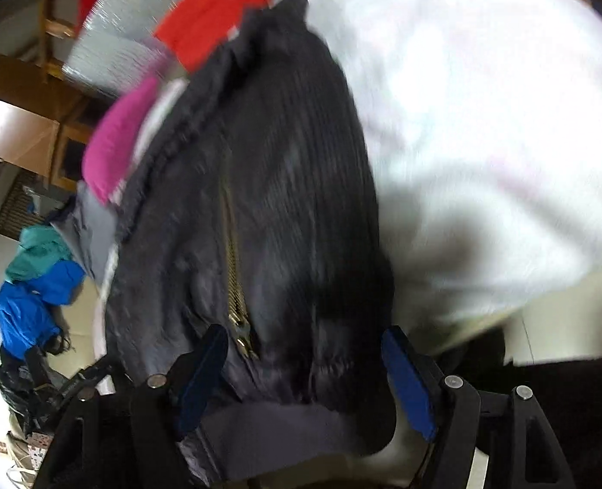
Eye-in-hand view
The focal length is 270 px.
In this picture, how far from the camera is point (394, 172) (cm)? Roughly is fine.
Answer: approx. 11 cm
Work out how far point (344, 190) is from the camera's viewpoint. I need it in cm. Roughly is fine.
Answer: approx. 11 cm
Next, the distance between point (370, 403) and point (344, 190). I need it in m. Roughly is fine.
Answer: approx. 0.10 m
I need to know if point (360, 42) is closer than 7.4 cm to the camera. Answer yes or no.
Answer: no
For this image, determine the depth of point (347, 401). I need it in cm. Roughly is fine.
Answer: approx. 11 cm
